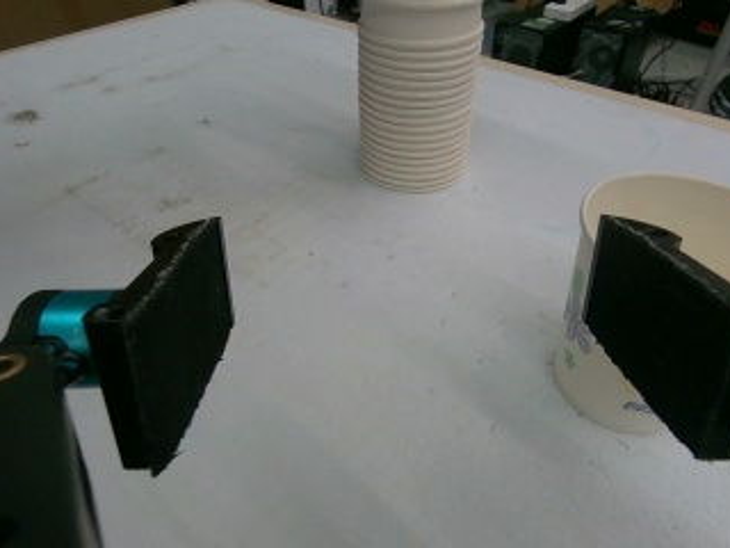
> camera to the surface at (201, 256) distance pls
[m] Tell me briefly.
0.096 metres, roughly.
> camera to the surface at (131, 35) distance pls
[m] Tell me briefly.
0.564 metres, roughly.
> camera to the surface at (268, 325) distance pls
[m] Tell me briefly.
0.238 metres, roughly.
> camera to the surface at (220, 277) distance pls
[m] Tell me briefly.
0.106 metres, roughly.
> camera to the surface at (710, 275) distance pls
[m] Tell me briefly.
0.079 metres, roughly.
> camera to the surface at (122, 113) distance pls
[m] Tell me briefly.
0.415 metres, roughly.
